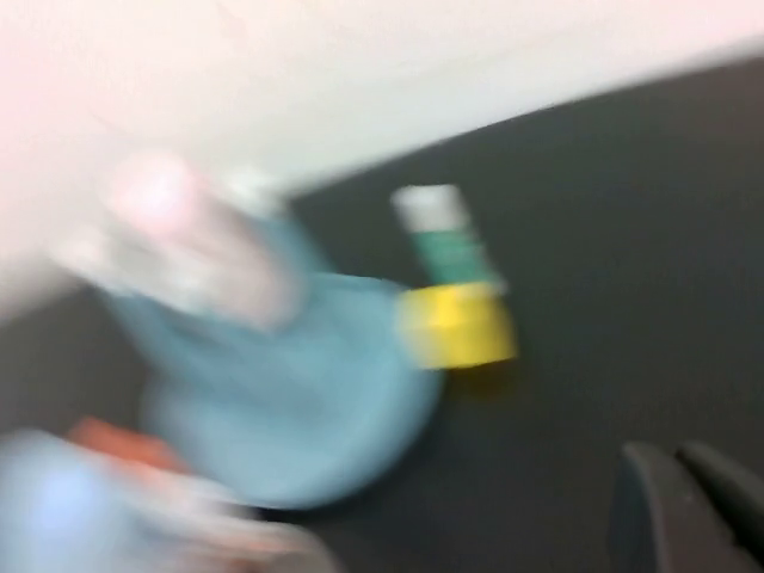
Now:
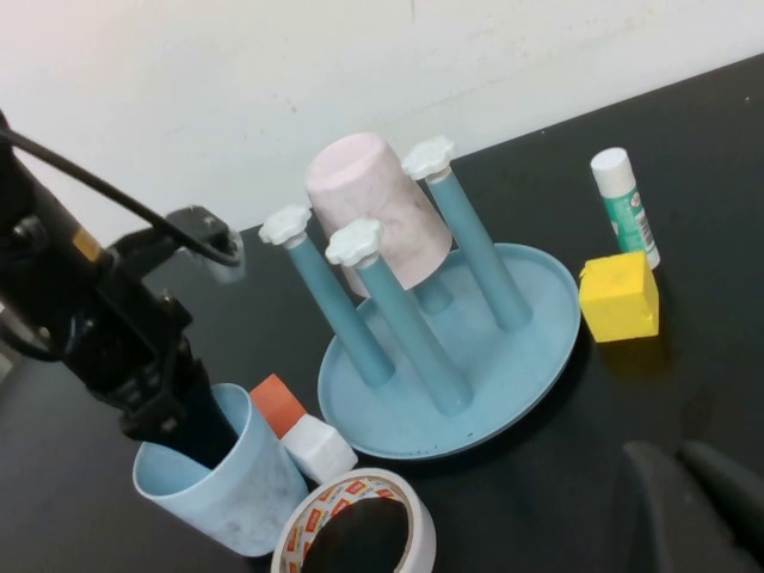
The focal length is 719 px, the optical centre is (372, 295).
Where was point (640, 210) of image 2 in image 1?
[476, 243]
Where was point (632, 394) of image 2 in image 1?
[479, 418]
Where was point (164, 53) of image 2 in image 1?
out of view
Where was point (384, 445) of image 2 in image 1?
[243, 489]
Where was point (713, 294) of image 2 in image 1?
[549, 316]
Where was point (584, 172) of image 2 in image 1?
hidden
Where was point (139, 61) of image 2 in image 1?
out of view
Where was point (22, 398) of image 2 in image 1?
out of view
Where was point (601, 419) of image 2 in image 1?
[452, 444]
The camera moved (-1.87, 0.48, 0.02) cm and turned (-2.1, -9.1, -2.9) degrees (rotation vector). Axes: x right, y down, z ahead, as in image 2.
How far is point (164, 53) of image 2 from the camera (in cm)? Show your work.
In image 1: out of view, so can't triangulate
Depth by eye ≈ 63.9 cm
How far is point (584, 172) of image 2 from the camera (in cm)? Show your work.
In image 1: hidden, so can't triangulate
Depth by eye ≈ 52.1 cm
